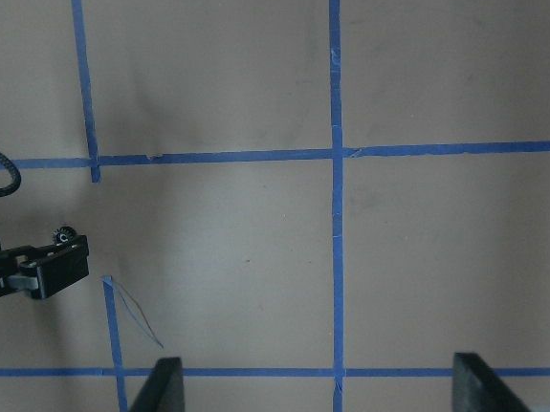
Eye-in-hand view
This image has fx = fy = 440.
What's the z-distance of pixel (x=60, y=344) from the camera (inches)? Round it. Digits only.
Answer:
20
depth from camera for pixel (x=407, y=240)
[inches] Round it. Digits only.
Answer:
18
Compute the depth of pixel (x=188, y=228) in camera coordinates. [inches] Round it. Digits only.
Answer:
18
Pixel (x=164, y=326) is how far from the camera (inches)? Round it. Digits only.
Answer:
19
In this photo, does pixel (x=447, y=399) lie less than 10 inches from the point the shot was taken from?
Answer:
No
For this image, determine the depth of pixel (x=244, y=161). [inches] Round it. Digits only.
Answer:
17
